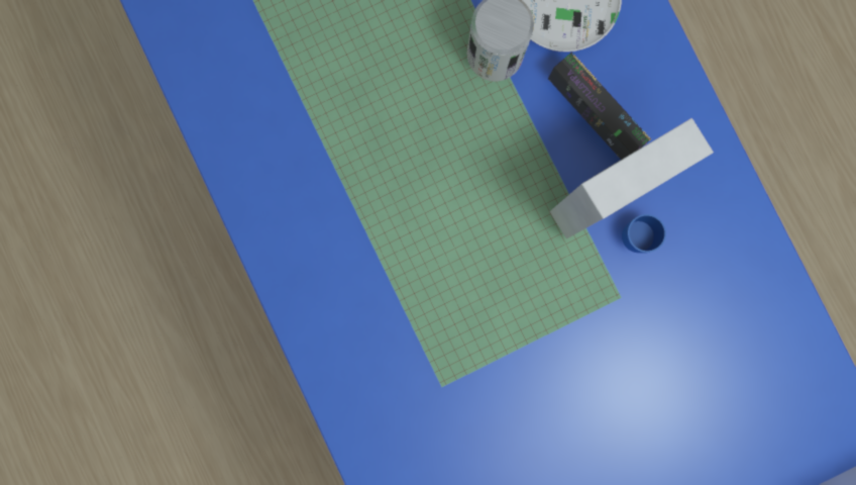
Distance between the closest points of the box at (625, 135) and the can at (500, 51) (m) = 0.036
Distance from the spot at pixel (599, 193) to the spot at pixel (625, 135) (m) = 0.211
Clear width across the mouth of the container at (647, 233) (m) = 0.040
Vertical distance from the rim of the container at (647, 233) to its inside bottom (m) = 0.043
